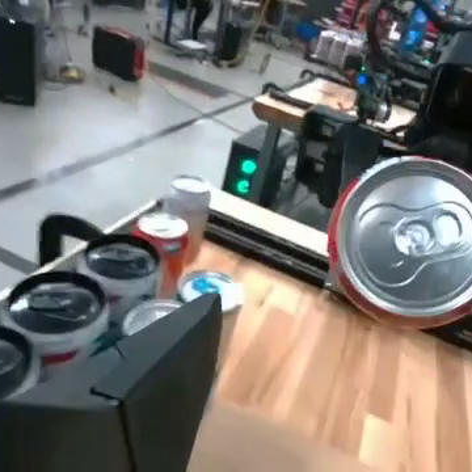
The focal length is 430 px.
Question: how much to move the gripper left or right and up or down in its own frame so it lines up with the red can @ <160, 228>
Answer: 17.1 cm to the left, then 10.0 cm down

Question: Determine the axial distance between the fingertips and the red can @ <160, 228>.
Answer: about 36.7 cm

